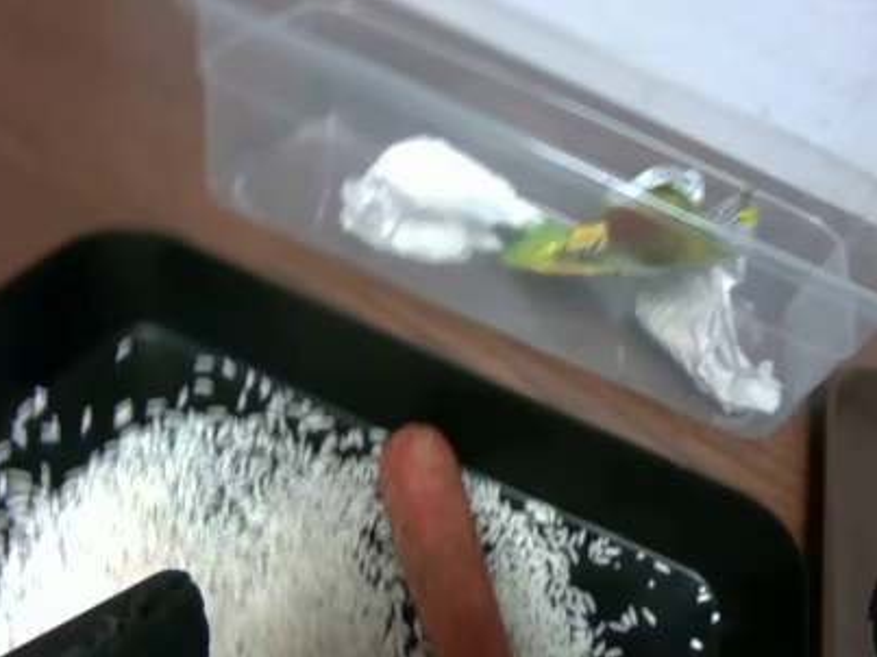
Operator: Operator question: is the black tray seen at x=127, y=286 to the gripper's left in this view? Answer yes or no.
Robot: yes
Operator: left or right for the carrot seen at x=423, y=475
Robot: left
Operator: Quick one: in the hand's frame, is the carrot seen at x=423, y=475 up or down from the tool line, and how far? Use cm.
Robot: 6.3cm down
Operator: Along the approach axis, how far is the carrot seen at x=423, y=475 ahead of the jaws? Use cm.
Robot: 11.7cm
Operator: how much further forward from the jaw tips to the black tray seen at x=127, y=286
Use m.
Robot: 0.169m
